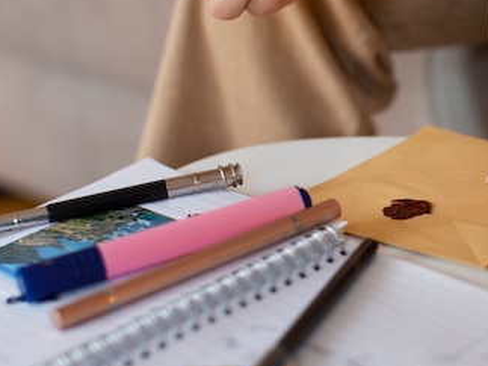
The kraft paper envelope seen at (449, 194) — depth, in cm? ~89.1 cm.
How much is the distance from point (274, 117) to point (301, 53), in cm? ~4.3 cm.
Work out how far the pen seen at (154, 244) is from the camera's viewpoint. Report lengths in cm. ~80.9 cm.
Depth reading at the spiral binding seen at (141, 336), in cm? ~74.3 cm.
Say the depth of point (376, 254). Report lengths in cm. ~82.3 cm.
How far is the kraft paper envelope seen at (449, 194) away from the black pen seen at (289, 347), in cm? ~18.1 cm.
Work out how far the black pen seen at (289, 347) is from the camera's viewpoint. Report lengths in cm. ~73.2 cm.
depth from camera for point (289, 210)
Report lengths in cm. ~84.0 cm.
